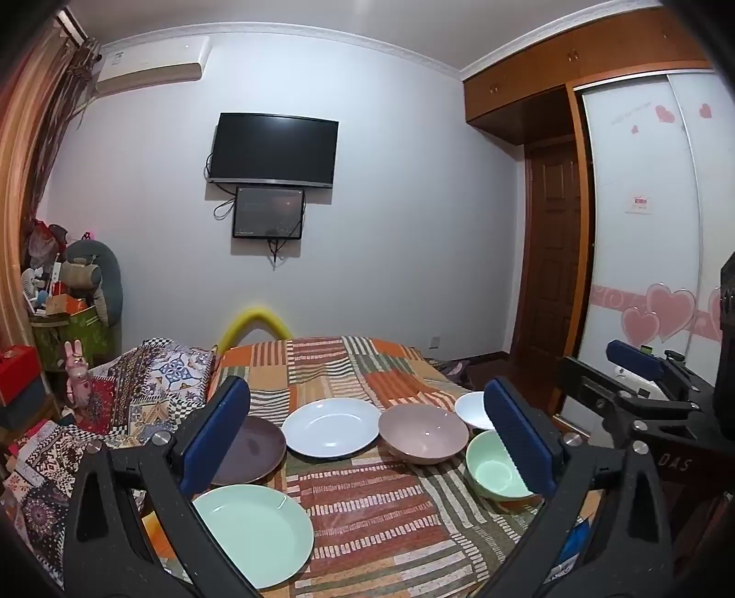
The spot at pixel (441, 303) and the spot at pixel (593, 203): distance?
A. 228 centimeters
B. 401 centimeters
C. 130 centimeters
C
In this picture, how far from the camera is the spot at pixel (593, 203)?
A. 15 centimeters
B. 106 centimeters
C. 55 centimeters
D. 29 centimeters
B
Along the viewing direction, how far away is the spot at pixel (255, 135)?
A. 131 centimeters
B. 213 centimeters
A
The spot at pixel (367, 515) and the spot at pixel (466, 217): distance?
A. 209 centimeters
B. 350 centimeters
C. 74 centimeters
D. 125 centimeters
A
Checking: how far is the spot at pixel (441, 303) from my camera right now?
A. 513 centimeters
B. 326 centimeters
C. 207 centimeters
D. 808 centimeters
C
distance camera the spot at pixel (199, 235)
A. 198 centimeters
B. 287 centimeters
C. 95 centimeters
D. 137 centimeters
D
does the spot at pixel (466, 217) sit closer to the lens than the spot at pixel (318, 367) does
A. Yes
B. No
B
